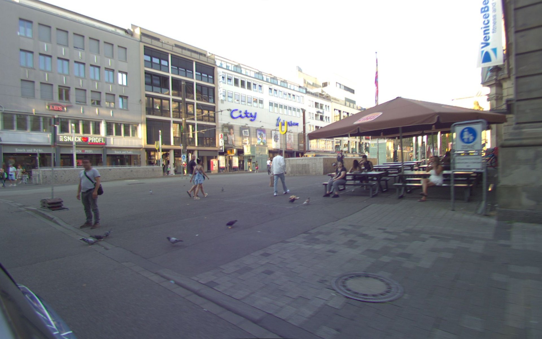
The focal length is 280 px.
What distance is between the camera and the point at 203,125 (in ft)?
157

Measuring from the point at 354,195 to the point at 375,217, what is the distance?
3.65 m

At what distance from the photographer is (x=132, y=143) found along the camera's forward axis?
1530 inches

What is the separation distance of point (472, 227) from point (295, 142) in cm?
6268

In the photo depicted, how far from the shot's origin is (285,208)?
27.9 feet

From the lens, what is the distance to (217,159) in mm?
50218

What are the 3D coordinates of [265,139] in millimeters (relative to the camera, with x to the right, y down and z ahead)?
(-357, -6050, 59389)

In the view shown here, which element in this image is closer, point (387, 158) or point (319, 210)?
point (319, 210)

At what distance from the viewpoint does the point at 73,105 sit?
3370 cm

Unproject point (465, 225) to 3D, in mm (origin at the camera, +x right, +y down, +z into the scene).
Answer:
(4211, 1166, 5982)

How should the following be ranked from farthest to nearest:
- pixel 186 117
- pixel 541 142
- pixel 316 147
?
pixel 316 147, pixel 186 117, pixel 541 142

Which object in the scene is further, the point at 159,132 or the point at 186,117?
the point at 186,117

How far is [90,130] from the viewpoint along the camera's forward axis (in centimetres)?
3946

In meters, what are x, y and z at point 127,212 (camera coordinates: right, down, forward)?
(-4.37, 1.33, 8.86)

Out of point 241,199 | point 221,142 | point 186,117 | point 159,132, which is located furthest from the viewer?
point 221,142

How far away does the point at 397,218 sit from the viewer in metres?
6.58

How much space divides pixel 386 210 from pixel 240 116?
160 ft

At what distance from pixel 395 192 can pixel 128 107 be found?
1503 inches

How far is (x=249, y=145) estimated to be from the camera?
183 feet

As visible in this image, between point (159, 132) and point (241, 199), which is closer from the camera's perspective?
point (241, 199)

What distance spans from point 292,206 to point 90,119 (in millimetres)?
35571

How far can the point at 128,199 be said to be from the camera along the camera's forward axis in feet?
38.8

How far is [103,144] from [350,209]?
3666cm
